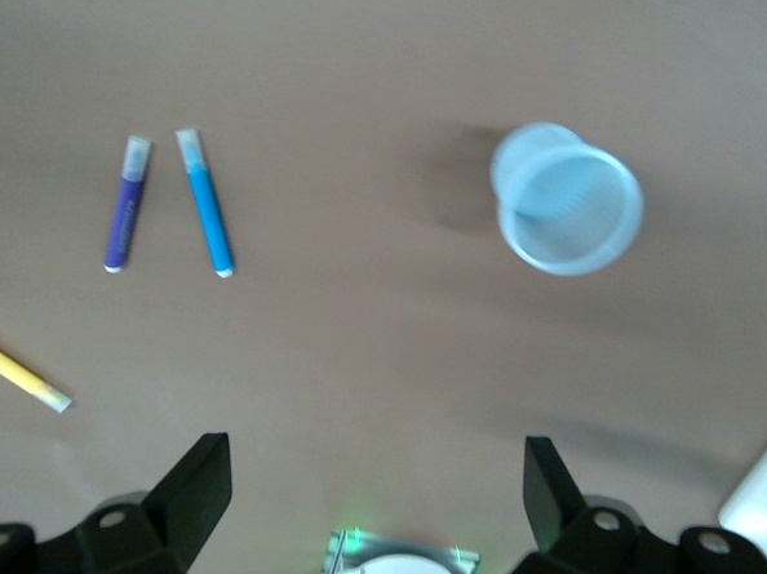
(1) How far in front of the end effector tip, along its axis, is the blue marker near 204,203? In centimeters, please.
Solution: Around 27.8 cm forward.
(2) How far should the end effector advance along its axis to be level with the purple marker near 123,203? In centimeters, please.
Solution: 28.1 cm forward.
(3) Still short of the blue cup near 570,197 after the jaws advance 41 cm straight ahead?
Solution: no
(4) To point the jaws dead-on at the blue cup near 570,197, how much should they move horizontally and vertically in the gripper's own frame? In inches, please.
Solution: Go 5.6 in right and 3.4 in up.
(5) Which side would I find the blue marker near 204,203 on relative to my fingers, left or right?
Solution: Left!
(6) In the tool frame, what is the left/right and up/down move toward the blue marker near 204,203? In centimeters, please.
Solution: Go 16.9 cm left and 8.3 cm up.
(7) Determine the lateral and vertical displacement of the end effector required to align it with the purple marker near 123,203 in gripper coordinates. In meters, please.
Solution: You'd move 0.241 m left and 0.083 m up.
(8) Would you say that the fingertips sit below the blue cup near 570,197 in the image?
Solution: Yes.
